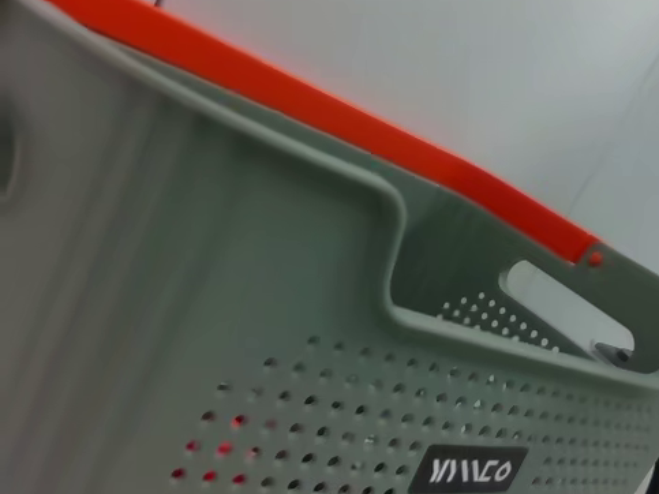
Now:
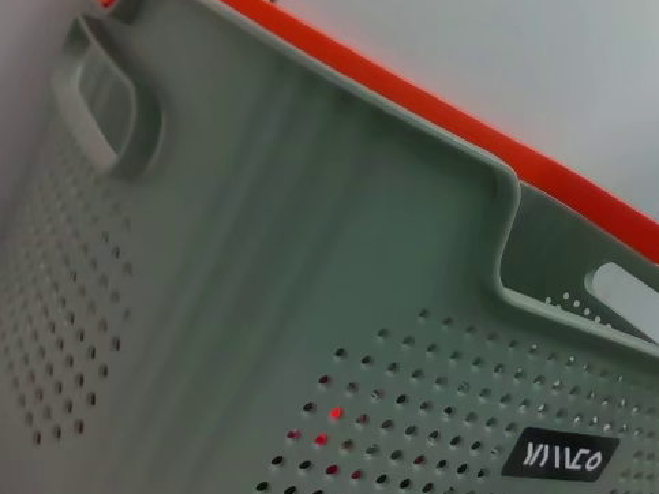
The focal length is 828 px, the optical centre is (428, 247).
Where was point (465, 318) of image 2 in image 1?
[358, 341]
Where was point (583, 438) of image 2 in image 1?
[490, 450]
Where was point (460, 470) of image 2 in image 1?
[364, 493]
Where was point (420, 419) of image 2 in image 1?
[318, 446]
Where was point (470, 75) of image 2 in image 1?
[374, 77]
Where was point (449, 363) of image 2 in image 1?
[344, 387]
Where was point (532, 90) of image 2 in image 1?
[440, 90]
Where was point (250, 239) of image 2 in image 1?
[115, 274]
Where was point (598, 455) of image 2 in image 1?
[507, 465]
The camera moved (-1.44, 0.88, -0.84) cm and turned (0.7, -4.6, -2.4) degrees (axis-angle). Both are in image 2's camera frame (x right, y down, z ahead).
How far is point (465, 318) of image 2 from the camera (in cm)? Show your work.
Same point in image 1: (358, 341)
Lens distortion: small
Without the rotation = (358, 341) rotated by (-0.7, 4.6, 2.4) degrees = (420, 349)
Shift in x = 420 - 465 = -45 px
Pixels from centre = 420 - 428 = -8 px
Depth = (focal length * move right - pixels from centre * move ahead) / shift = (828 * (-1.44) - (-8) * (-0.84)) / (-45) = (-1192.32 - 6.72) / (-45) = -1199.04 / (-45) = 26.6 cm
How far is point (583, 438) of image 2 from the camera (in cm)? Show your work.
Same point in image 1: (490, 450)
Lens distortion: small
Without the rotation = (490, 450) rotated by (-0.7, 4.6, 2.4) degrees = (549, 466)
Shift in x = 549 - 583 = -34 px
Pixels from centre = 549 - 428 = 121 px
Depth = (focal length * move right - pixels from centre * move ahead) / shift = (828 * (-1.44) - 121 * (-0.84)) / (-34) = (-1192.32 - (-101.64)) / (-34) = -1090.68 / (-34) = 32.1 cm
